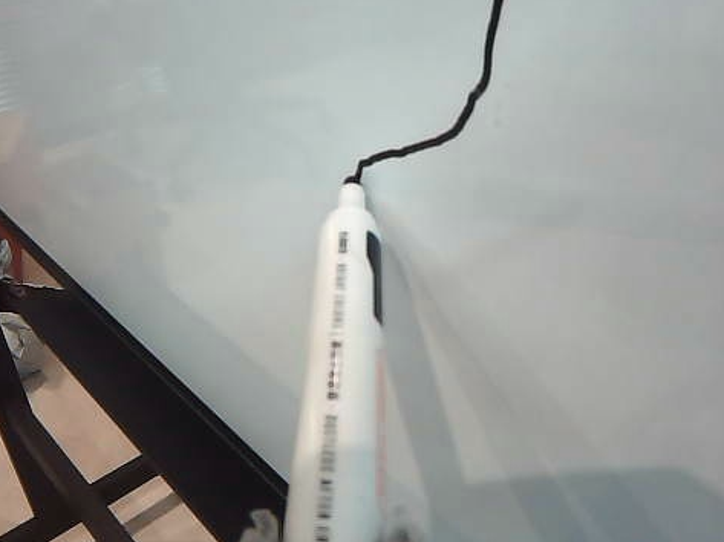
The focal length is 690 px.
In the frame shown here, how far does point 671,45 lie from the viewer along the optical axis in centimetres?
11.1

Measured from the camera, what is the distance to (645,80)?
4.63 inches

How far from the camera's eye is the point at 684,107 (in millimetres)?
114

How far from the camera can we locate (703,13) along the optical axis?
4.15 inches

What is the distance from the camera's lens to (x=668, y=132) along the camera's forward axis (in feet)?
0.387

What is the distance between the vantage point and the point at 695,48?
10.9cm

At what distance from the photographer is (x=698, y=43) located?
108 mm

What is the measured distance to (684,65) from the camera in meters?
0.111

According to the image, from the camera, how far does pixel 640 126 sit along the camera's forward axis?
122 millimetres
